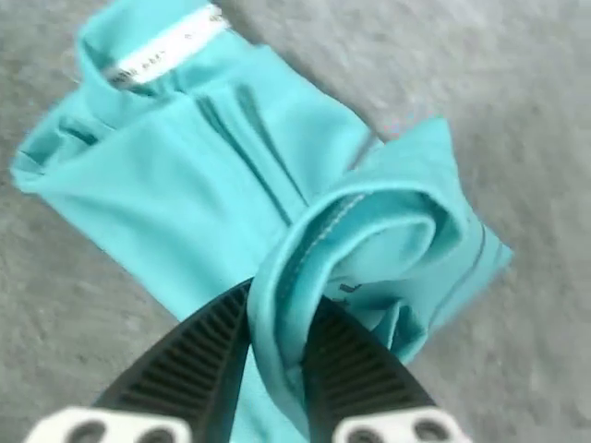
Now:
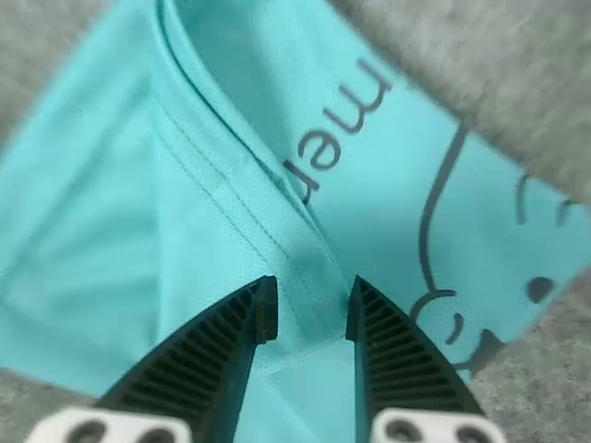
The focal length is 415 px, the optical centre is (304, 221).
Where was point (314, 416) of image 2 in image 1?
hidden
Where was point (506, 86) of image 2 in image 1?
[412, 101]
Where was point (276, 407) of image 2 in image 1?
hidden
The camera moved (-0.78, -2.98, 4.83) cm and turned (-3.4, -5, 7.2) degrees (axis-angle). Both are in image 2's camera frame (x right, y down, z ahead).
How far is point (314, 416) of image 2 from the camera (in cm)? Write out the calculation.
Match in image 1: hidden, so can't triangulate
Depth ≈ 15.5 cm
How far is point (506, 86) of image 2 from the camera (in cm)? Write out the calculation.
Match in image 1: (412, 101)
Lens distortion: small
With the camera's turn undone = (412, 101) rotated by (3.4, 5, -7.2) degrees = (436, 55)
Disparity in x = 436 − 506 = -70 px
Pixels from centre = 436 − 304 = 132 px
Depth = (focal length × move right − pixels from centre × move ahead) / disparity = (415 × (-0.78) − 132 × 4.83) / (-70) = (-323.7 − 637.56) / (-70) = -961.26 / (-70) = 13.7 cm
